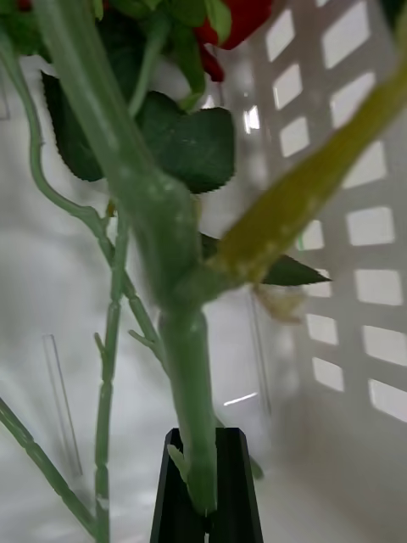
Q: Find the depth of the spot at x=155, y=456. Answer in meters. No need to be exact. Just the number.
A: 0.18
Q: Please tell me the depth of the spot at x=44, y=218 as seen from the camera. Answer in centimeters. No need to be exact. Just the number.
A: 17
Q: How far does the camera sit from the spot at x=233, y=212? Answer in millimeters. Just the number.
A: 190
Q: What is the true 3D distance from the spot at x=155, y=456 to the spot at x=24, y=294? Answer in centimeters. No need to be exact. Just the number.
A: 11
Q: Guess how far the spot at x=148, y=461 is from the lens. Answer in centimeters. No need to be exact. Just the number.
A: 18
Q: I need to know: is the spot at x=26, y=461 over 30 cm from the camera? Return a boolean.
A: False
